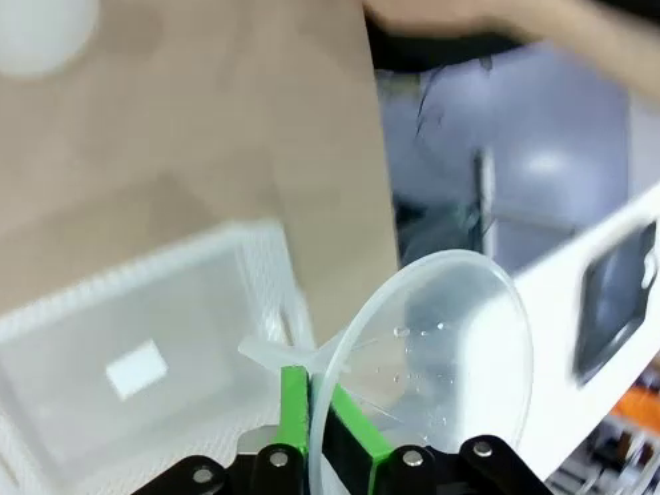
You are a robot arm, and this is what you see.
camera proximity the surface at [651, 117] vs the surface at [322, 151] = The surface at [322, 151]
shallower of the surface at [31, 494] and the surface at [422, 357] = The surface at [422, 357]
the surface at [535, 92] / the surface at [651, 117] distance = 1784 millimetres
